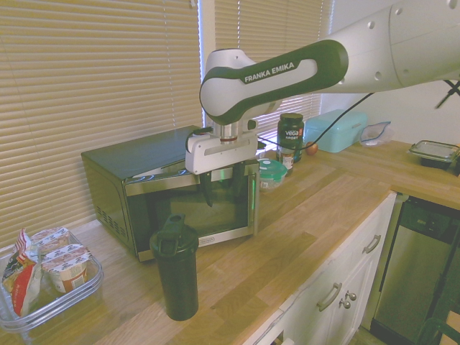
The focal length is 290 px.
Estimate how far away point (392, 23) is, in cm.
35.9
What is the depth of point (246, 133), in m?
0.676
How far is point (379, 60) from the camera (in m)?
0.367
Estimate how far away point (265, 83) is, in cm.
43.1
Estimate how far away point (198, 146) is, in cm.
60.4
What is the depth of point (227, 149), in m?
0.664
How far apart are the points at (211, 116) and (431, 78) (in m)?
0.319
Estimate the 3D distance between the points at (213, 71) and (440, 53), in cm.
31.3
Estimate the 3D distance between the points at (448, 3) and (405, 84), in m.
0.097
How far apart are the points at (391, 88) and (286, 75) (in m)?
0.147
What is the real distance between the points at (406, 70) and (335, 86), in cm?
8.5
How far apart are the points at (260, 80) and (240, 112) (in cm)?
6.3
